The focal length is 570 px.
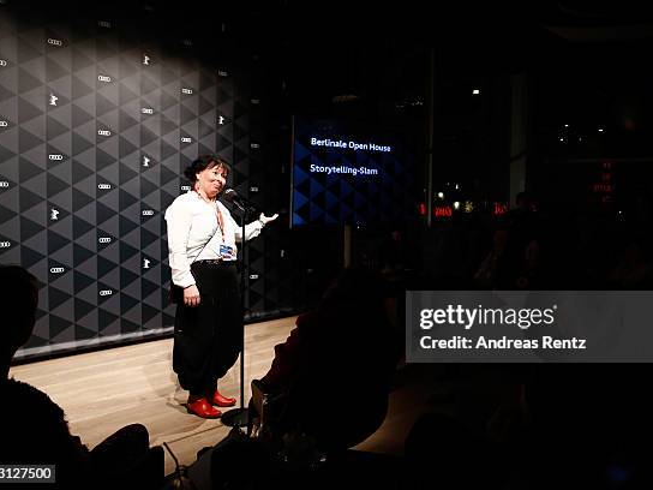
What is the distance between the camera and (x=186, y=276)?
3334mm

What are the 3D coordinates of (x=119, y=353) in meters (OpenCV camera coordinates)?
(-1.81, 0.95, 5.02)

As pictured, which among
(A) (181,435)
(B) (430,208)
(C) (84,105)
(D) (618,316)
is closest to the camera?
(A) (181,435)

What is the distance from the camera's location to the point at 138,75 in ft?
16.8

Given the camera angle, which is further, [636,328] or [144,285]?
[144,285]

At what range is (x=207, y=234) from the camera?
3451 mm

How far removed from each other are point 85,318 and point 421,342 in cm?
299

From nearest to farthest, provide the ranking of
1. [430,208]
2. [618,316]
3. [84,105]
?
[618,316] → [84,105] → [430,208]

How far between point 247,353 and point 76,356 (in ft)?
4.75

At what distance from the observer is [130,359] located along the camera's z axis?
4829mm

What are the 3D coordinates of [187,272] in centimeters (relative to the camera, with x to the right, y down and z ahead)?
(-81, 16, 335)

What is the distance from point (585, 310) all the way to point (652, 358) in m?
1.13

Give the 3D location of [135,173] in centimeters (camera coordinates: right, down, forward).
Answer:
(-173, -64, 516)

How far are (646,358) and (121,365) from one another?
12.5 feet

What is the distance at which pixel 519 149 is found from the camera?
314 inches

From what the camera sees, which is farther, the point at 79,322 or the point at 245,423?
the point at 79,322

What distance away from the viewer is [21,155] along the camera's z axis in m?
4.48

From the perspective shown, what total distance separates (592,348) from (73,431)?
3574 millimetres

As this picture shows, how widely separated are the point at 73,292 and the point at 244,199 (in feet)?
7.82

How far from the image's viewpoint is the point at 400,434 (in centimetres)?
343

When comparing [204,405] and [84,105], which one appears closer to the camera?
[204,405]

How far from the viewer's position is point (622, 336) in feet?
13.0

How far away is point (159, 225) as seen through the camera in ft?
17.7
